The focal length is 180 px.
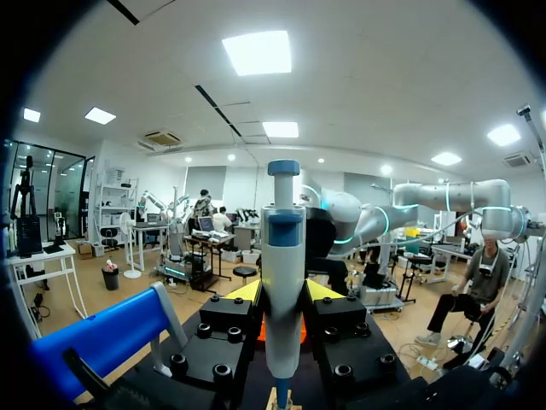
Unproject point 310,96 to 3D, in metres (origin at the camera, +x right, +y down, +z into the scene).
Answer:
(0.375, -1.499, 1.934)

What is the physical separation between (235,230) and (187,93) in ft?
9.89

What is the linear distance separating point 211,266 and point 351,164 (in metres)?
4.08

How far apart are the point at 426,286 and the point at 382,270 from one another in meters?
1.44

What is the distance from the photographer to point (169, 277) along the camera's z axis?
226.0cm

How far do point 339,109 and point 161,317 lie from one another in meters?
2.76

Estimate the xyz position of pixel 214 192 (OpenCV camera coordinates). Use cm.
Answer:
(-206.4, -65.6, 530.4)

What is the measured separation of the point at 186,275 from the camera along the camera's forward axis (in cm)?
221.8

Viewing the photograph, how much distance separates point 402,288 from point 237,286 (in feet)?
7.91

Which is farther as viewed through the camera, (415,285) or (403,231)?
(403,231)

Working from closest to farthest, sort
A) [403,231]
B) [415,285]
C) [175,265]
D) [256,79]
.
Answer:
1. [256,79]
2. [175,265]
3. [415,285]
4. [403,231]

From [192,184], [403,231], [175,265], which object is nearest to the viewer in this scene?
[175,265]

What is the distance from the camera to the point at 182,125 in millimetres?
2718

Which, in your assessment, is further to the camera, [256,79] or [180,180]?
[180,180]

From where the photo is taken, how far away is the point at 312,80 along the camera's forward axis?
161.3 cm

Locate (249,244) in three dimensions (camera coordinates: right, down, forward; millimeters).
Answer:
(-720, 696, 4009)

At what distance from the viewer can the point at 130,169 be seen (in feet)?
11.41

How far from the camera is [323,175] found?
5.27m

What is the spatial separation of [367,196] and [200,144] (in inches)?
194.36

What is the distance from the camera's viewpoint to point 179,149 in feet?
12.71

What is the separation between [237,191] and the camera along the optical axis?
5337mm

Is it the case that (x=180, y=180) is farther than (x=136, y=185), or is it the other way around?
(x=180, y=180)

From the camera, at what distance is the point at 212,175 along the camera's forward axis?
5.31m
